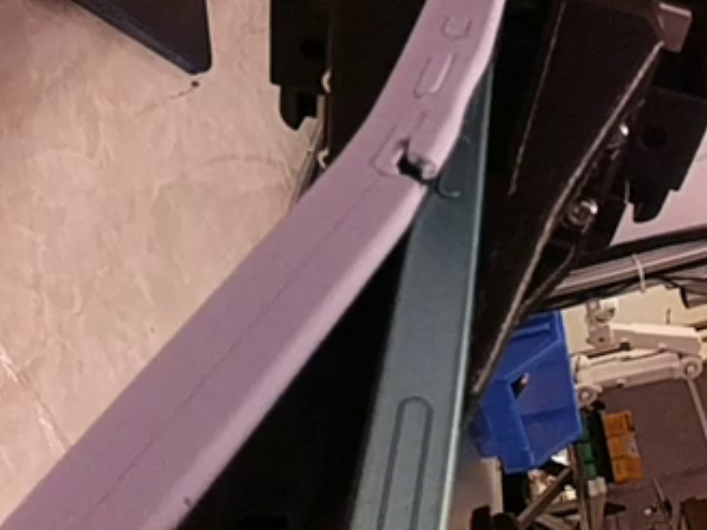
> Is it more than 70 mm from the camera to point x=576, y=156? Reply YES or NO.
YES
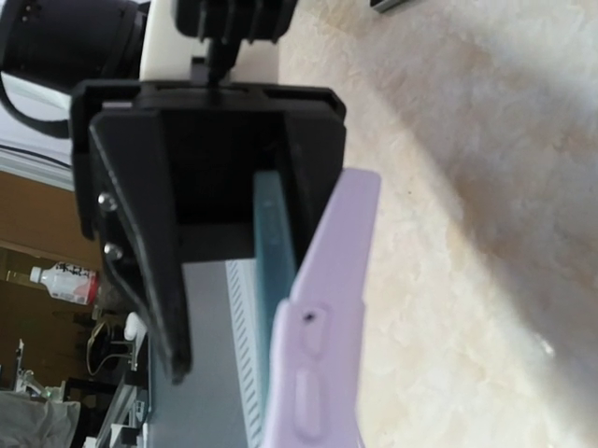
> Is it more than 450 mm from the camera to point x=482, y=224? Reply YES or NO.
NO
